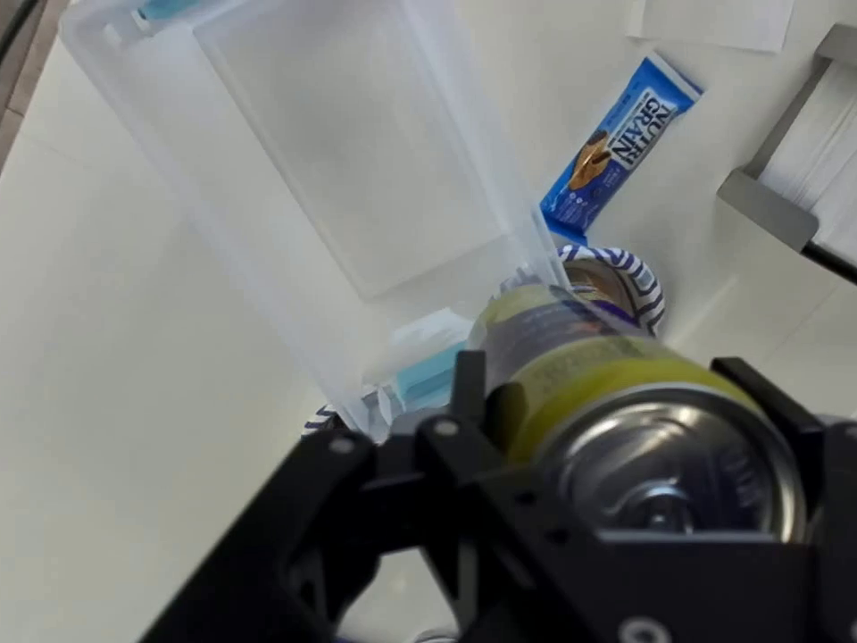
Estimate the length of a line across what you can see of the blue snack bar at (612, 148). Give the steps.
Real span ≈ 3.9 cm
Endpoints: (593, 134), (635, 166)
Span in pixels = sqrt((635 - 593)^2 + (166 - 134)^2) = 53 px
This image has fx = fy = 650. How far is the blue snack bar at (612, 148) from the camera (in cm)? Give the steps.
Depth = focal length * real span / span in pixels = 650 * 3.9 / 53 = 47.8 cm
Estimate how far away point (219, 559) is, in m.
0.089
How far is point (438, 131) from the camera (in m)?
0.447
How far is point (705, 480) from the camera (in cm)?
13.0
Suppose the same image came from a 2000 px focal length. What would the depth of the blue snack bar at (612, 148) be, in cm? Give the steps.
Depth = focal length * real span / span in pixels = 2000 * 3.9 / 53 = 147.2 cm
